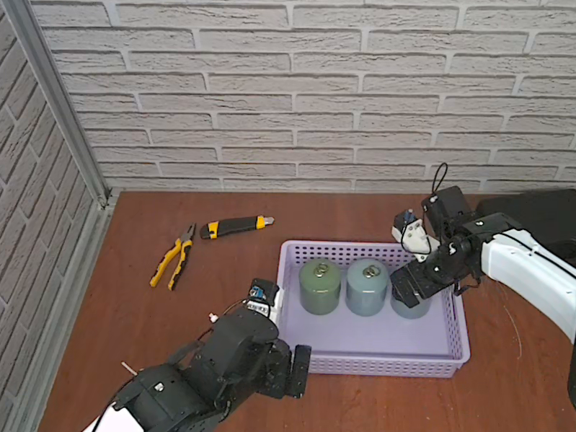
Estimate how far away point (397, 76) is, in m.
1.036
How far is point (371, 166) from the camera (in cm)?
121.2
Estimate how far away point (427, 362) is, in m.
0.894
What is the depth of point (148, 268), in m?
1.090
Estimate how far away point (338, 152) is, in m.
1.185
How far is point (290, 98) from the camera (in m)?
1.078
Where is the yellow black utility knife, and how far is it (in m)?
(210, 231), 1.139 m
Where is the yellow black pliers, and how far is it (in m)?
(179, 252), 1.099 m
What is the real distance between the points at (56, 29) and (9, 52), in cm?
9.3
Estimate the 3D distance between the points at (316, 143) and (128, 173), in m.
0.451
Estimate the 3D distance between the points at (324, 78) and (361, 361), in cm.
55.4
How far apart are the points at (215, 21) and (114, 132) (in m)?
0.364
